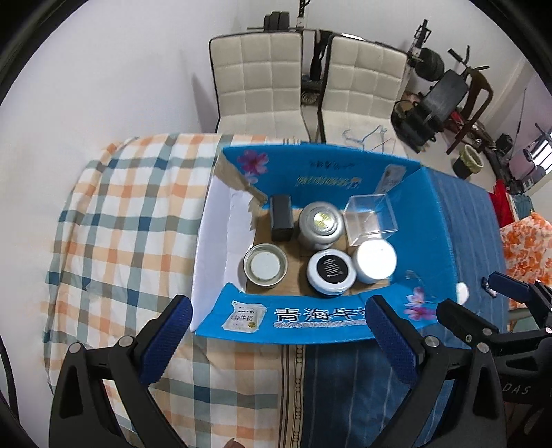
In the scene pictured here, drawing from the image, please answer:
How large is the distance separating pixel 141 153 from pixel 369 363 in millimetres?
627

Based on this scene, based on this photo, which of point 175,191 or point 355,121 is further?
point 355,121

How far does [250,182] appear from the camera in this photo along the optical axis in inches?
12.84

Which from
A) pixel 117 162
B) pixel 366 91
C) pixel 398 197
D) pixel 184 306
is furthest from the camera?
pixel 366 91

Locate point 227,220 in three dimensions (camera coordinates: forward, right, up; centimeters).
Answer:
(30.6, -7.6, 1.6)

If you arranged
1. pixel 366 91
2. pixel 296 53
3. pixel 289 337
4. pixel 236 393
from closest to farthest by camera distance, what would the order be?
1. pixel 289 337
2. pixel 236 393
3. pixel 296 53
4. pixel 366 91

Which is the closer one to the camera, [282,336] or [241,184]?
[282,336]

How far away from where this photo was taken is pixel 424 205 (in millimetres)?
266

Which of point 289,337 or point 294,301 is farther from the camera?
point 294,301

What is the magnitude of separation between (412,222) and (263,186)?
0.247 metres

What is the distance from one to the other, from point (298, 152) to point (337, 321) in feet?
0.747

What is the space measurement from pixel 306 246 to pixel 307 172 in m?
0.112

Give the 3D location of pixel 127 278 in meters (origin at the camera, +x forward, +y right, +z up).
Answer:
(0.296, -0.267, -0.083)

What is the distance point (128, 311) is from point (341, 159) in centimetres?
42.7

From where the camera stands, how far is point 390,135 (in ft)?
2.813

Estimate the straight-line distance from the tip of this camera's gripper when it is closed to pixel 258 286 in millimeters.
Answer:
182

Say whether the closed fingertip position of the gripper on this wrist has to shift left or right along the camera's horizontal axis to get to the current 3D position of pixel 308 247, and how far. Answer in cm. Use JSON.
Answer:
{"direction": "right", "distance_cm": 4.4}

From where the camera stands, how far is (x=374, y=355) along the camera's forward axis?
272mm

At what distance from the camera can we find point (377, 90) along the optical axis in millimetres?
775

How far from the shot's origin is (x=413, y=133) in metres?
1.331

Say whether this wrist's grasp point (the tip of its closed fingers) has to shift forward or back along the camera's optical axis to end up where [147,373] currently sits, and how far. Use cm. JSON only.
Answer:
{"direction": "back", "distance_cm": 7.4}

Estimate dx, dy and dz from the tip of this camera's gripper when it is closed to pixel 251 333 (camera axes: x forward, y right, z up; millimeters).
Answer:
(62, -27, -67)

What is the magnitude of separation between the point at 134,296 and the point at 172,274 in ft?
0.289

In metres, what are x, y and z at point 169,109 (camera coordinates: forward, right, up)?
(0.675, -0.454, 0.506)

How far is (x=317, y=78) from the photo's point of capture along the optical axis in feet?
4.794

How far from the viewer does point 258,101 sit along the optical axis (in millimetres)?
856

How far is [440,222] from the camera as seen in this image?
23.8cm
